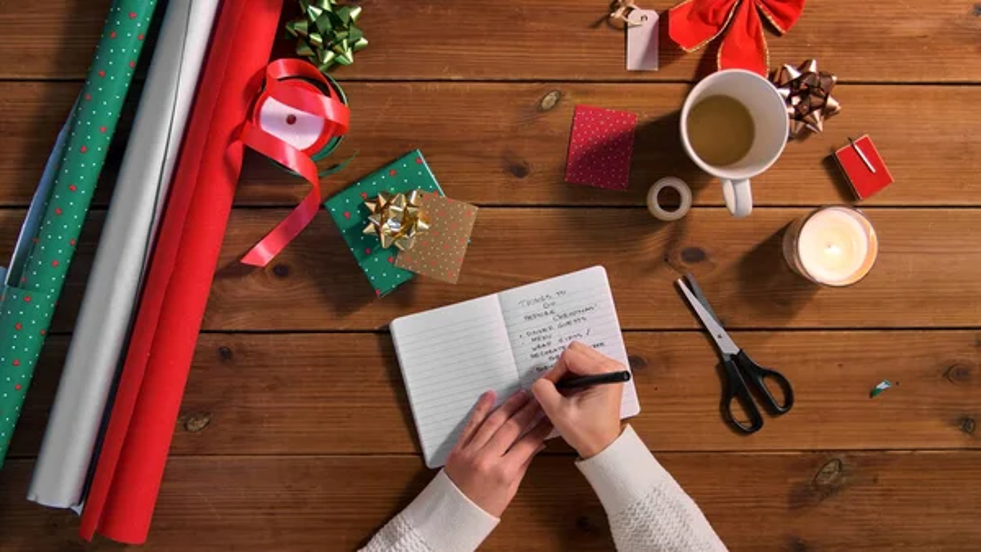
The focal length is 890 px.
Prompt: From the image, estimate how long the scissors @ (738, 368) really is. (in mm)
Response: 147

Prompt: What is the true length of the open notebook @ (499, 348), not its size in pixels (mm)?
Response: 192

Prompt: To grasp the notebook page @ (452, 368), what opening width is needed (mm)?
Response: 109

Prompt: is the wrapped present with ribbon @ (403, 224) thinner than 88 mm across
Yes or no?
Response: No.

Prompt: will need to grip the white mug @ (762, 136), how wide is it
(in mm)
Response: 86

